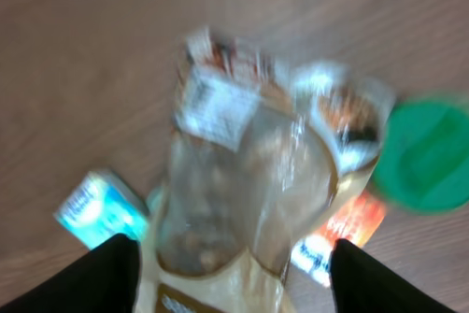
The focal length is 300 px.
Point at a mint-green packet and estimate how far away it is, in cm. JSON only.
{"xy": [103, 210], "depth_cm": 23.6}
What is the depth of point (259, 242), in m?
0.182
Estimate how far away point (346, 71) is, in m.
0.246
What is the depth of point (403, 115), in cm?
16.5
